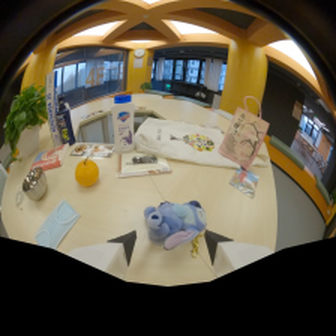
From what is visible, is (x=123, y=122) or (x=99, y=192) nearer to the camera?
(x=99, y=192)

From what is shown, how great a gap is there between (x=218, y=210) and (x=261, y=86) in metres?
2.699

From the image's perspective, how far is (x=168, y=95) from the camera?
11.342ft

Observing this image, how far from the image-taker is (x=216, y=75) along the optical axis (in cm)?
330.8

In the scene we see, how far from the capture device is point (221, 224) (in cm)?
27.5

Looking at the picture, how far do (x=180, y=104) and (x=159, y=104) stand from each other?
230mm

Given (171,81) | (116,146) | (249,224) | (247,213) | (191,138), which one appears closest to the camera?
(249,224)

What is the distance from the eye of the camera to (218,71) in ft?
10.440

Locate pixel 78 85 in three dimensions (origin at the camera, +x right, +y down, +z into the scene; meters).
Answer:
(-2.255, -2.129, 2.148)

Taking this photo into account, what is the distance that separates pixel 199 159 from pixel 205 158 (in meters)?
0.030

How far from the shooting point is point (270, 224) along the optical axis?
0.874 feet

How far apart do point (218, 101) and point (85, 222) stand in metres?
4.415

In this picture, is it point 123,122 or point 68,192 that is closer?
point 68,192

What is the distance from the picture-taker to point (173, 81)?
458.8 centimetres

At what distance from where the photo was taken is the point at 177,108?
3.305 feet

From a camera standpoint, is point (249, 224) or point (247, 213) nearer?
point (249, 224)

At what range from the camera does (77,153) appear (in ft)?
1.387

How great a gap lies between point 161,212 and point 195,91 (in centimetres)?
508.8

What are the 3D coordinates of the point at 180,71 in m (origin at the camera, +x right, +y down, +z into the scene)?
(0.525, -4.060, 4.298)

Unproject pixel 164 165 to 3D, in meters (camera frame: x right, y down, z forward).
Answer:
(-0.012, -0.010, 0.412)

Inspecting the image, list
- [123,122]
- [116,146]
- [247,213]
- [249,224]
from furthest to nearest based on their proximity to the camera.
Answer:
[116,146], [123,122], [247,213], [249,224]

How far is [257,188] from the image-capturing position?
1.243ft

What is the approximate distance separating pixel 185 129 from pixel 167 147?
0.790 feet
